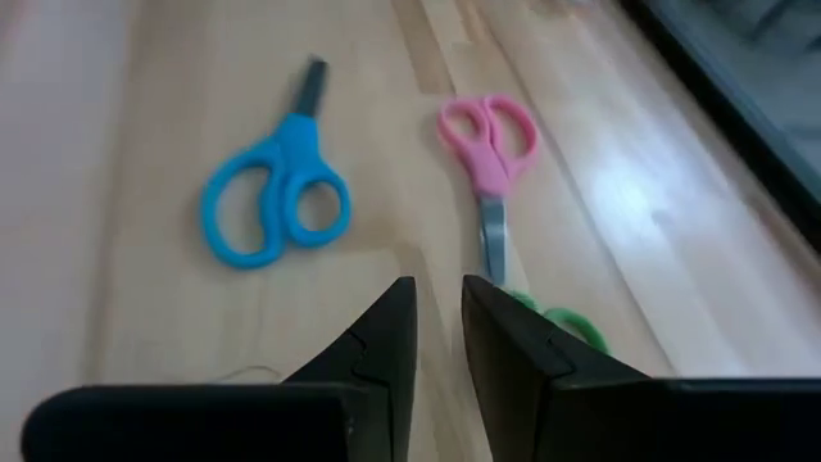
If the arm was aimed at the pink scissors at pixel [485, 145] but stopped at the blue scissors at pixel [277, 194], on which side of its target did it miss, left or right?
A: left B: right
A
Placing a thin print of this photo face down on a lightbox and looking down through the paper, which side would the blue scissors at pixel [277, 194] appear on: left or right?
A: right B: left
A
